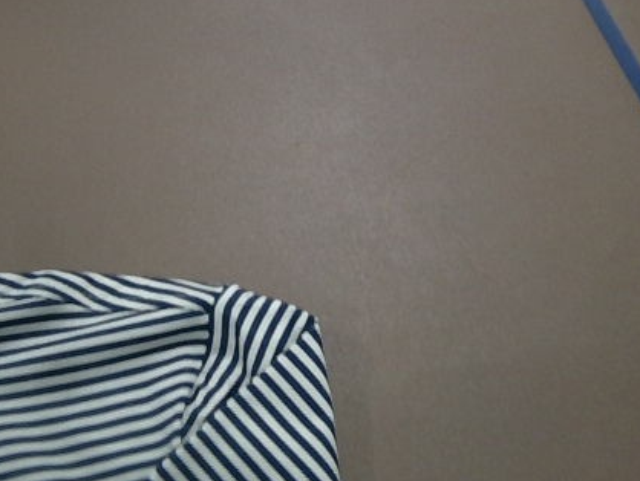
As far as I can tell, the spot at pixel (600, 356) is 29.3cm from the camera.
The spot at pixel (306, 42) lies at roughly 37.1cm from the camera.
In camera coordinates, the spot at pixel (365, 363) has a depth of 28.5cm.
The spot at pixel (617, 432) lies at roughly 27.7cm from the camera.
The depth at the spot at pixel (235, 394) is 27.0cm.
In this image, the depth of the spot at pixel (26, 230) is roughly 30.6cm.
